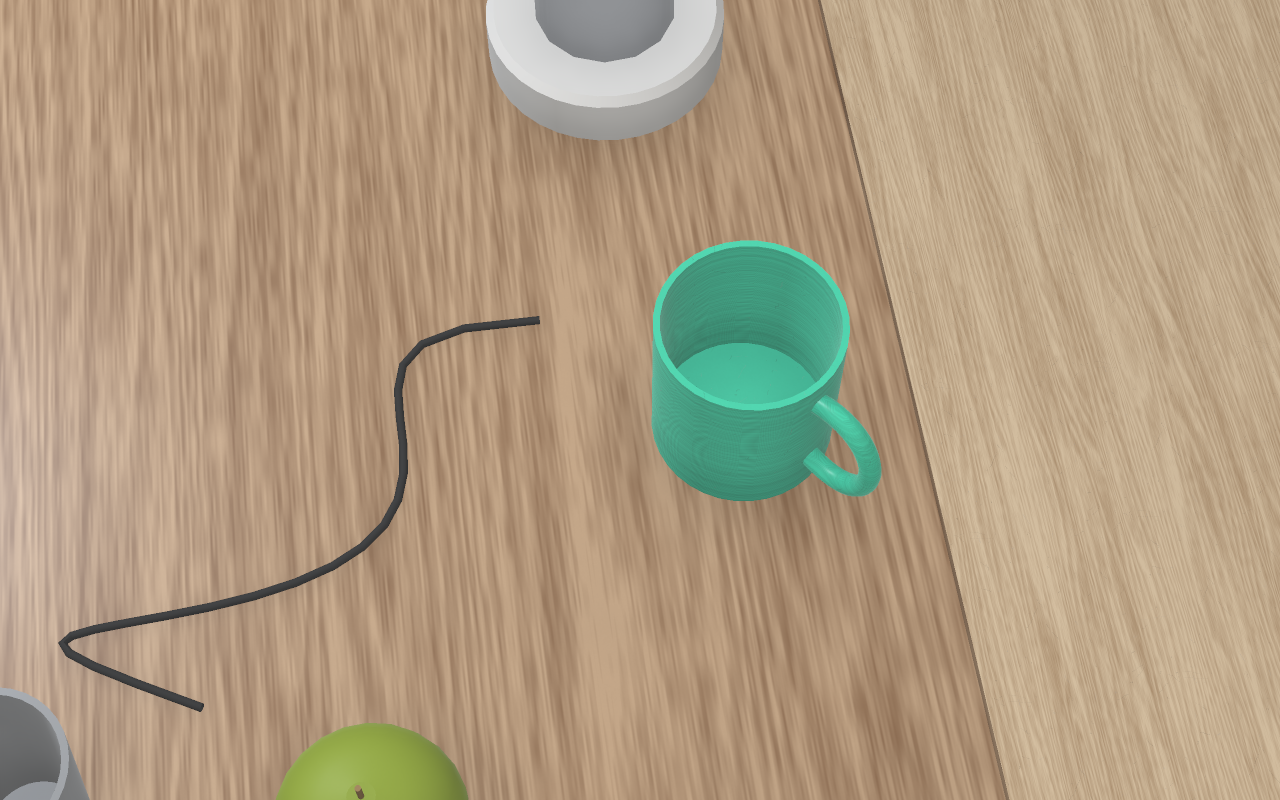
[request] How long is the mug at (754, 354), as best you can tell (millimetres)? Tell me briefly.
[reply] close to 117 mm
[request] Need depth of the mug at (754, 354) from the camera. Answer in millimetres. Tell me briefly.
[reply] It's about 929 mm away.
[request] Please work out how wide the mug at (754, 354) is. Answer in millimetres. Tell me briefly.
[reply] 82 mm wide.
